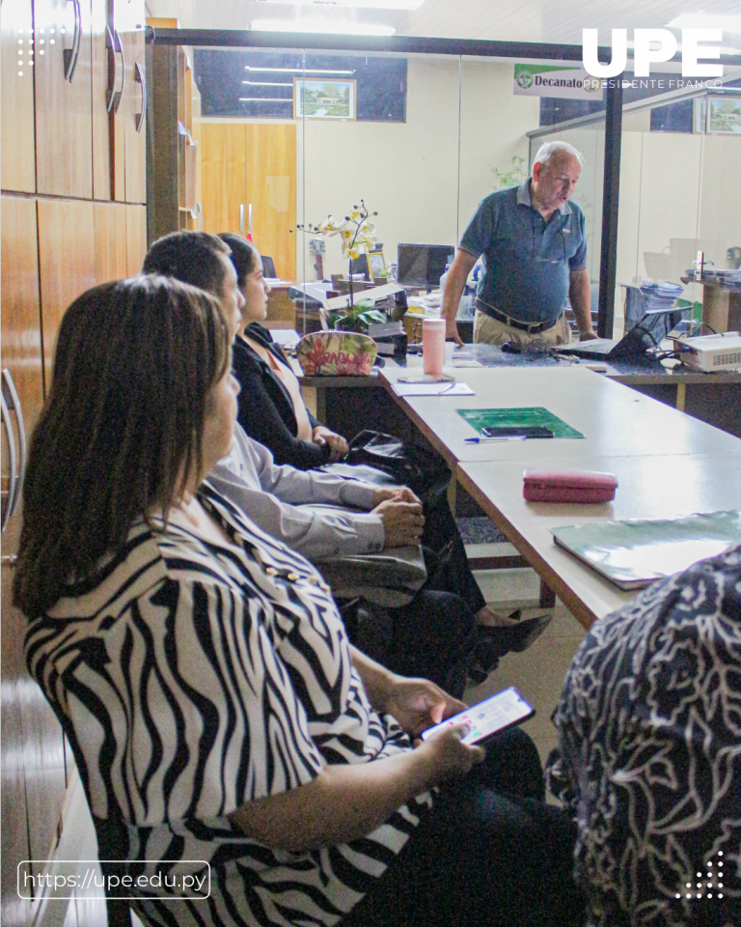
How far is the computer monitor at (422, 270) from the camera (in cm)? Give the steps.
Opposite edges: (397, 258), (453, 258)
Physical span across the view ≈ 35.8 cm
Span in pixels = 453 − 397 = 56 px
Focal length ≈ 930 px
Depth = focal length × physical span ÷ span in pixels = 930 × 35.8 ÷ 56 = 594.5 cm
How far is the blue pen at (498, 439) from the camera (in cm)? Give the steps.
Opposite edges: (464, 440), (525, 437)
Physical span across the view ≈ 14.6 cm
Span in pixels = √((525 − 464)² + (440 − 437)²) = 61 px
Depth = focal length × physical span ÷ span in pixels = 930 × 14.6 ÷ 61 = 222.6 cm
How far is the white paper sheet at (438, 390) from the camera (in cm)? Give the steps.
Opposite edges: (394, 390), (472, 390)
Physical span across the view ≈ 24.4 cm
Span in pixels = 472 − 394 = 78 px
Depth = focal length × physical span ÷ span in pixels = 930 × 24.4 ÷ 78 = 290.9 cm
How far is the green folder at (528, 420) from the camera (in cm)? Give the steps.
Opposite edges: (457, 410), (583, 436)
Physical span across the view ≈ 33.3 cm
Span in pixels = √((583 − 457)² + (436 − 410)²) = 129 px
Depth = focal length × physical span ÷ span in pixels = 930 × 33.3 ÷ 129 = 240.1 cm
